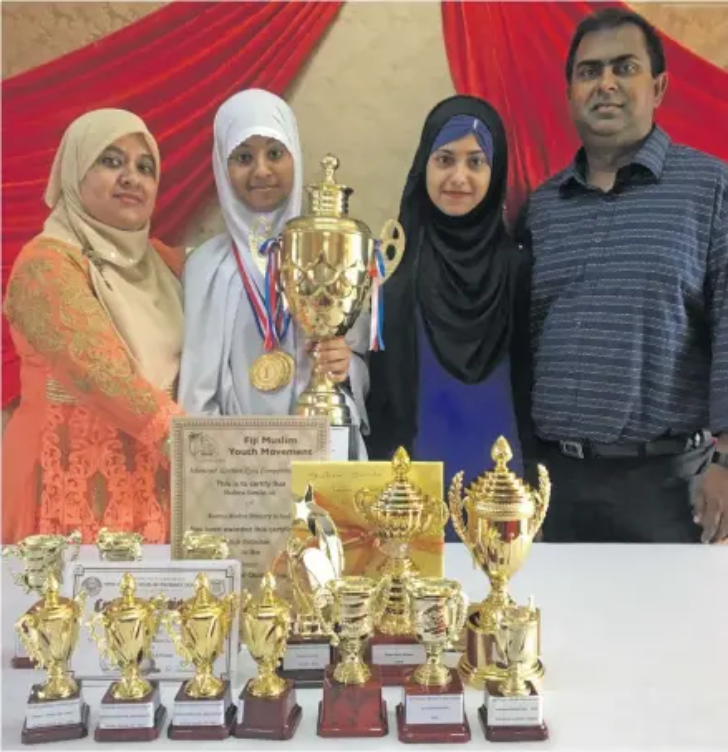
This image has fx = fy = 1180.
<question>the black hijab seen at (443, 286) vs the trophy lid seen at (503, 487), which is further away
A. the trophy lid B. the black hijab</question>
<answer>B.</answer>
